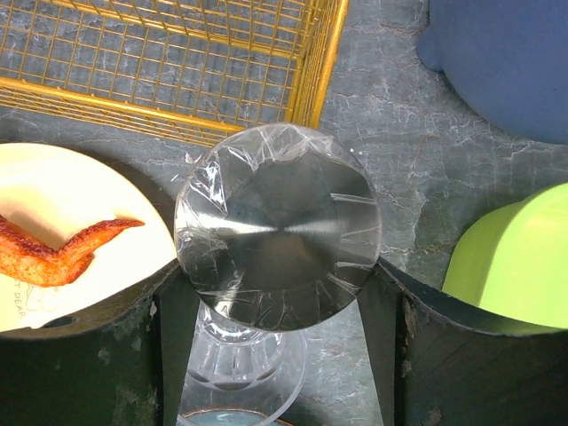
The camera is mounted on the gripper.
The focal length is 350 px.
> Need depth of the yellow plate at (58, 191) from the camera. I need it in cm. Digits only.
24.2
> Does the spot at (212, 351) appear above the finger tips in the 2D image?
no
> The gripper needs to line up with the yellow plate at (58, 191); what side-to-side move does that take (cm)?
left: 15.4
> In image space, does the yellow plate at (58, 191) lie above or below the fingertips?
above
